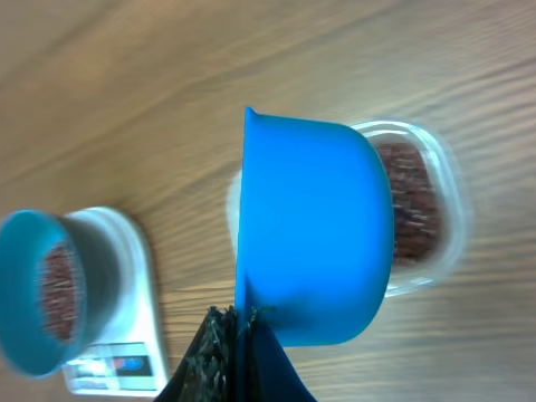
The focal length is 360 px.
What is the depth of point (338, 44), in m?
0.33
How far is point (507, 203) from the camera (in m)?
0.27
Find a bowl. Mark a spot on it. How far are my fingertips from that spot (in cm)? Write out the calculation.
Where the fingertips would meet: at (244, 332), depth ≈ 9.5 cm
Bowl: at (32, 230), depth ≈ 41.3 cm
Ahead = object depth − fingertip depth = 41.3 − 9.5 = 31.8 cm
Right of the fingertips ≈ -24.3 cm
Down from the fingertips ≈ 0.1 cm
Straight-line distance = √(ahead² + right² + down²) = √(31.8² + (-24.3)² + 0.1²) = 40.0 cm
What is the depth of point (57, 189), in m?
0.51
